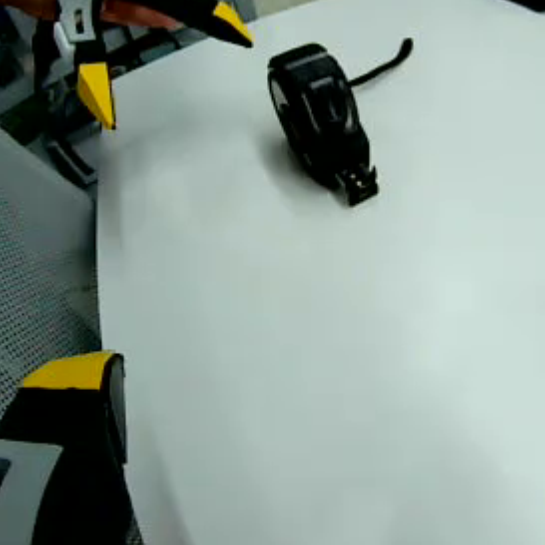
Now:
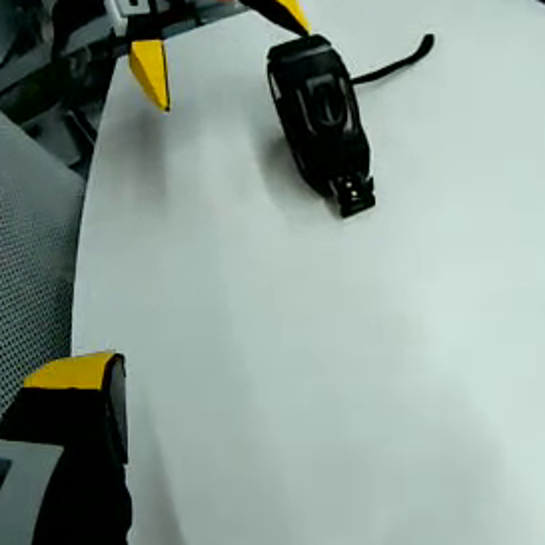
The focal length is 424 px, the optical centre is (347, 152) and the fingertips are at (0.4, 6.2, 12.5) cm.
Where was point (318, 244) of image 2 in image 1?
[325, 236]
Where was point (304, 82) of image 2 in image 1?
[308, 85]
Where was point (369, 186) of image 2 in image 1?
[372, 176]
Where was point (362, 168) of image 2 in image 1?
[363, 160]
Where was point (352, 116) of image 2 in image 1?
[352, 114]
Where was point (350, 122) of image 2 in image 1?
[350, 120]
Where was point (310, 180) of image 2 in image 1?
[315, 176]
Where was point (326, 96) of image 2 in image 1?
[329, 97]
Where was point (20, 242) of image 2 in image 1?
[40, 259]
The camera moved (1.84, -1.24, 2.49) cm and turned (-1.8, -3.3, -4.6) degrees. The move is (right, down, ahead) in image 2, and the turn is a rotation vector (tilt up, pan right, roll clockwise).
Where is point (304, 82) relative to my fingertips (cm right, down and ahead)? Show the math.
In image 1: (308, 85)
Lens distortion: small
With the camera's turn undone = (308, 85) rotated by (1.8, 3.3, 4.6) degrees = (338, 70)
Parallax in x = 338 - 304 = 34 px
Pixels from centre = 338 - 347 = -9 px
Depth = (focal length * move right - pixels from centre * move ahead) / parallax = (424 * 1.84 - (-9) * 2.49) / 34 = (780.16 - (-22.41)) / 34 = 802.57 / 34 = 23.6 cm
Right of the camera = (x - centre x) * depth / focal length = (304 - 347) * 23.6 / 424 = -2.4 cm
Down from the camera = (y - centre y) * depth / focal length = (82 - 152) * 23.6 / 424 = -3.9 cm
Offset = (right, down, depth) - fingertips = (-2.4, -3.9, 23.6) - (0.4, 6.2, 12.5) = (-2.8, -10.1, 11.1) cm
If I closed now, would that point be between the fingertips? no
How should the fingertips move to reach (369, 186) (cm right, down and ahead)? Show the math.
In image 1: (372, 176)
Lens distortion: small
With the camera's turn undone = (372, 176) rotated by (1.8, 3.3, 4.6) degrees = (395, 166)
Parallax in x = 395 - 369 = 26 px
Pixels from centre = 395 - 347 = 48 px
Depth = (focal length * move right - pixels from centre * move ahead) / parallax = (424 * 1.84 - 48 * 2.49) / 26 = (780.16 - 119.52) / 26 = 660.64 / 26 = 25.4 cm
Right of the camera = (x - centre x) * depth / focal length = (369 - 347) * 25.4 / 424 = 1.3 cm
Down from the camera = (y - centre y) * depth / focal length = (186 - 152) * 25.4 / 424 = 2.0 cm
Offset = (right, down, depth) - fingertips = (1.3, 2.0, 25.4) - (0.4, 6.2, 12.5) = (0.9, -4.2, 12.9) cm
If I closed now, would that point be between the fingertips? no
